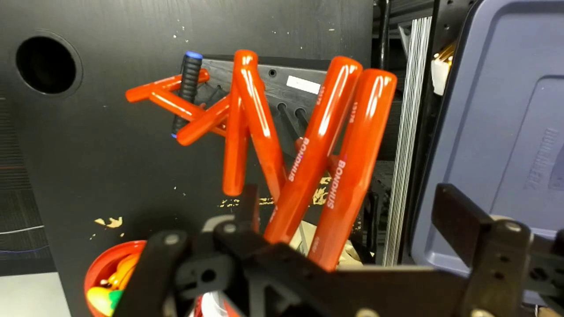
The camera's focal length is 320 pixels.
Camera distance of the outermost red wrench at <357, 167> (cm)? A rough figure will do. Spell it out.
Answer:
seventeen centimetres
Estimate the real-world distance between the surface at <395, 174> and the outermost red wrench at <357, 167>. I need it in cm. A rough figure will do. Spell it out.
Answer:
thirty-three centimetres
How far off is the surface at <395, 174> from whoever took this picture (cm)? A rough figure will do. Spell it out.
Answer:
forty-seven centimetres
depth of the surface at <238, 162>
I need it in cm. A rough figure will do. Spell it out.
Answer:
twenty-three centimetres
